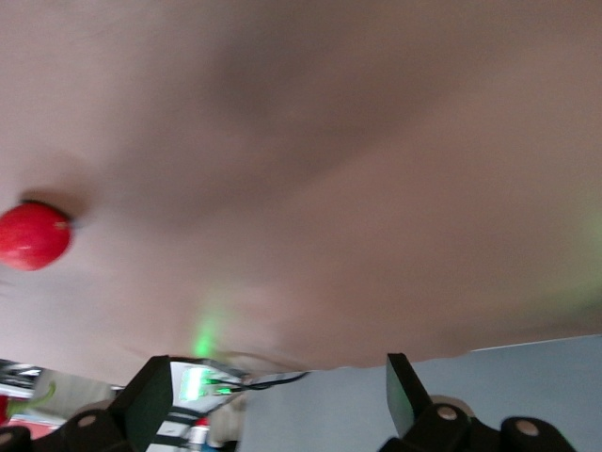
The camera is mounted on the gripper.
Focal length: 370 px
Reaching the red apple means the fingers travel 11.0 in to the left, 1.2 in up and 9.3 in forward.
